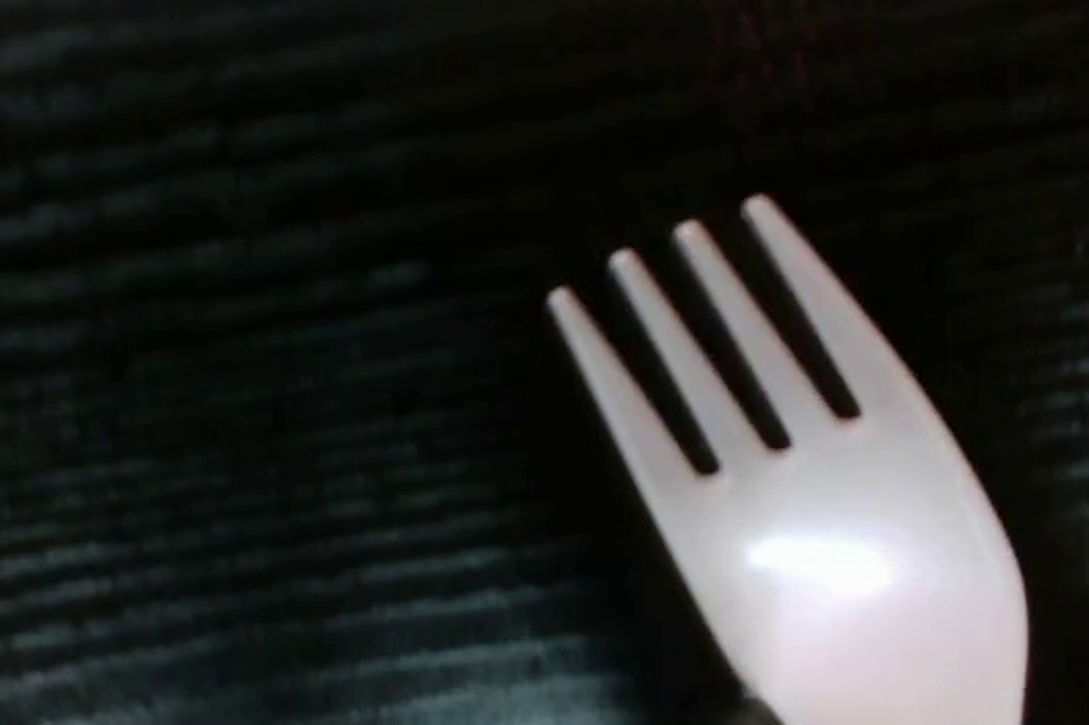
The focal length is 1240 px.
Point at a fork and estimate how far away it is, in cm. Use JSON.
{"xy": [846, 560], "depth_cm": 11.2}
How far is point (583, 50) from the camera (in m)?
0.113
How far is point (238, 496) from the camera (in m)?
0.126
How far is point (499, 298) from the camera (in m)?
0.120
